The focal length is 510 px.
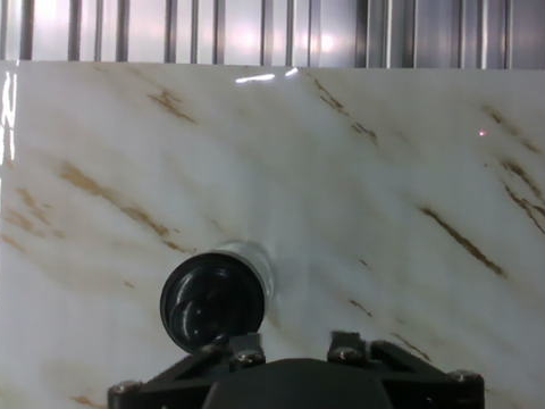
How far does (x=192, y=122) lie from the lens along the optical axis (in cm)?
43.4

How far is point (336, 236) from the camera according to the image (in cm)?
42.6

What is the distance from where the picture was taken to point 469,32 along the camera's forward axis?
0.424m

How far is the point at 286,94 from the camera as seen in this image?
42.9 cm

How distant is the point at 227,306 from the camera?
0.993 ft

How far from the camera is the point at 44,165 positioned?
1.442 ft

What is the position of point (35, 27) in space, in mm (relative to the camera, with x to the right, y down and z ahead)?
(-197, -148, 443)

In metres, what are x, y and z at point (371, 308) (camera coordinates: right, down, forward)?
(0.083, 0.087, 0.424)

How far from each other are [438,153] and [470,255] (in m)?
0.088

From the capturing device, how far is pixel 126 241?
43.6cm

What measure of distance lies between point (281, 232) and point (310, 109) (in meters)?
0.106

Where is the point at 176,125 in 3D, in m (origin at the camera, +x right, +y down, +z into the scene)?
(-0.080, -0.066, 0.434)

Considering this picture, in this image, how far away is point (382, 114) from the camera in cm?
42.5

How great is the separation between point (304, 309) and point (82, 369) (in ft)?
0.621

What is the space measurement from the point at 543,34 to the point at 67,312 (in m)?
0.460

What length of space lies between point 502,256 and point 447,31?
0.638 feet

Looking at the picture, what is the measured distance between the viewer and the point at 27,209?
440mm

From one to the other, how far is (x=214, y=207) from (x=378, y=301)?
0.158 meters
